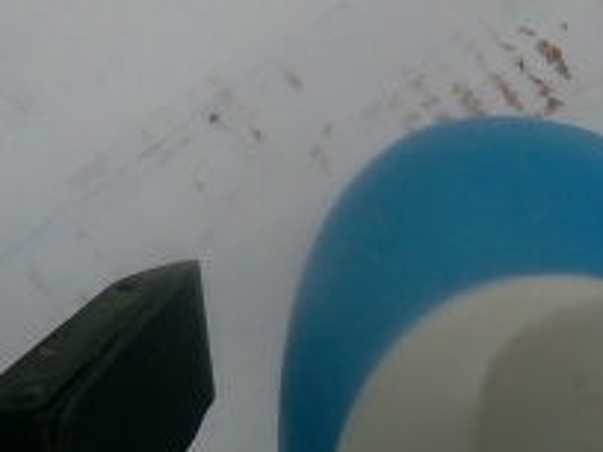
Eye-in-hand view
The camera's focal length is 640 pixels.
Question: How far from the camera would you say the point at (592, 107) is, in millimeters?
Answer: 219

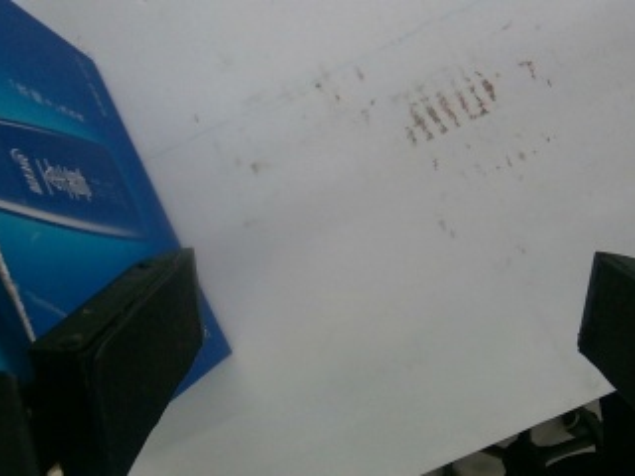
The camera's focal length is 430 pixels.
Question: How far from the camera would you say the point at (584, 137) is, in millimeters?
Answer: 299

